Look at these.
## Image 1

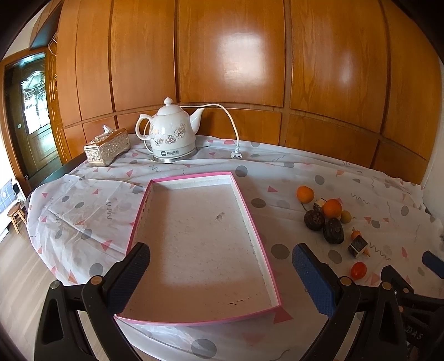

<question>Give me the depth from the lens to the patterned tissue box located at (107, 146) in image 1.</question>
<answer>0.493 m.</answer>
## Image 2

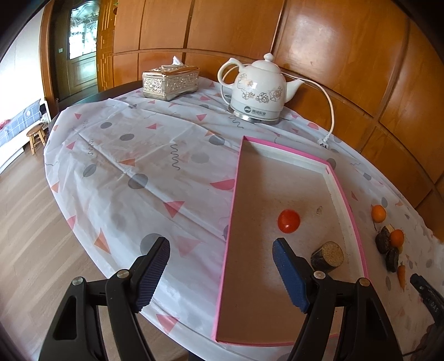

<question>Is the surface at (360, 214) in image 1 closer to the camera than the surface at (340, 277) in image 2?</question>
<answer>No.</answer>
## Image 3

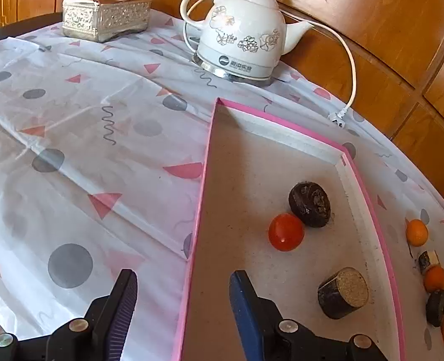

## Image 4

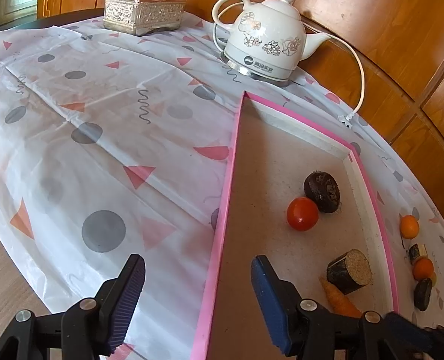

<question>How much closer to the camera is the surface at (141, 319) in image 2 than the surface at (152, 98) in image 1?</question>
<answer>0.434 m.</answer>
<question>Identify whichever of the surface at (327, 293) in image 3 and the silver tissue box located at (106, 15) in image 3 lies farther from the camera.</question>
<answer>The silver tissue box located at (106, 15) in image 3.</answer>
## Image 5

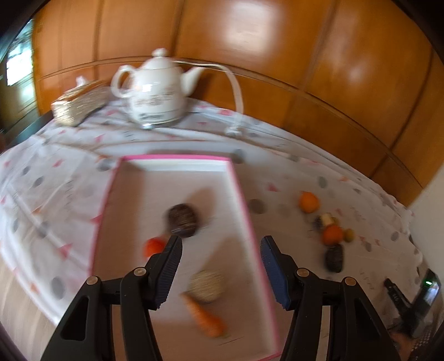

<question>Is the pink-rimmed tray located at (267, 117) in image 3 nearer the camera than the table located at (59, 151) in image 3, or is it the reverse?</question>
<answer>The table.</answer>
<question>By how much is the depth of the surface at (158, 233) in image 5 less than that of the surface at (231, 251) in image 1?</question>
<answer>0.037 m.</answer>
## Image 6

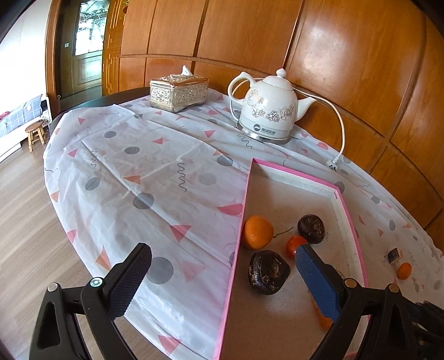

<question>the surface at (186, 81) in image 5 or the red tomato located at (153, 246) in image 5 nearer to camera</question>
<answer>The red tomato located at (153, 246) in image 5.</answer>
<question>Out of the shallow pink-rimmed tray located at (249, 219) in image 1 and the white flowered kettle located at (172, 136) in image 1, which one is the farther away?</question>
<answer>The white flowered kettle.</answer>
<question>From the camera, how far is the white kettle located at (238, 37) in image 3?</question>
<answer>0.363 m.</answer>
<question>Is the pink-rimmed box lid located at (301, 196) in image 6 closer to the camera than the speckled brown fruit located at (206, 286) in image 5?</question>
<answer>No.</answer>
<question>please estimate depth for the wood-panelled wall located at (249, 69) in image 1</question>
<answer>0.420 m.</answer>
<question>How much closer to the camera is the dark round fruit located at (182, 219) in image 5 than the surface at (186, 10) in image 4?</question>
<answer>0.335 m.</answer>
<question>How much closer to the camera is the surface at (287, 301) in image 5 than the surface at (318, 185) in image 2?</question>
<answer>0.213 m.</answer>
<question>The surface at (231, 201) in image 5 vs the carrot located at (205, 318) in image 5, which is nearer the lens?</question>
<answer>The carrot located at (205, 318) in image 5.</answer>
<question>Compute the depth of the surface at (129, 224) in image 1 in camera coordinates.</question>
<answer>0.285 m.</answer>
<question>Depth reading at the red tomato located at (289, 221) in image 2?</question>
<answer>0.184 m.</answer>
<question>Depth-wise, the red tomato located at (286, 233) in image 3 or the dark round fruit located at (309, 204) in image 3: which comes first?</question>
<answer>The red tomato.</answer>
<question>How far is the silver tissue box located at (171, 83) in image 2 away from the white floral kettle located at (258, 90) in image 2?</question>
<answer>0.252 m.</answer>
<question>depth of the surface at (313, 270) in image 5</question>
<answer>0.212 m.</answer>
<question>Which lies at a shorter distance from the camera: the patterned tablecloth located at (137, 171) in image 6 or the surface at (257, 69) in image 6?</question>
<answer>The patterned tablecloth located at (137, 171) in image 6.</answer>
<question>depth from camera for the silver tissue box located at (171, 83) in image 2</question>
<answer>0.407 m.</answer>
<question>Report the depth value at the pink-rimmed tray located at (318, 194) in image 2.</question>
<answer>0.258 m.</answer>
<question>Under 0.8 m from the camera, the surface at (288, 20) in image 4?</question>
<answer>Yes.</answer>
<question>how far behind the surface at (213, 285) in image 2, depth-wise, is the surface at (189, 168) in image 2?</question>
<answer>0.104 m.</answer>
